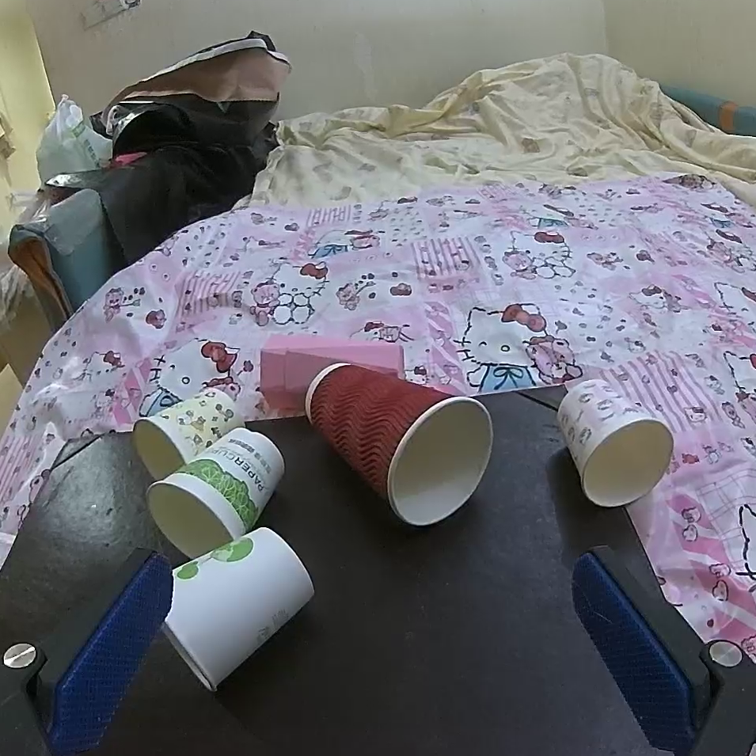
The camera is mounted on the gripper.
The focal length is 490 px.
Question: If you cut out the green-banded cup at (218, 493) and the small white cup at (613, 450) and pasted them in a row reversing their left-to-right order, which would be leftmost, the green-banded cup at (218, 493) or the small white cup at (613, 450)?
Answer: the small white cup

Question: Measuring how far the small white cup at (613, 450) is from the red ribbed cup at (400, 442), with the tape's end hooked on the small white cup at (613, 450), which way does the tape run across the photo: left or right?
Answer: left

Question: After exchanging the two side halves of this picture, would the left half contain the patterned cup at (182, 430)?
Answer: no

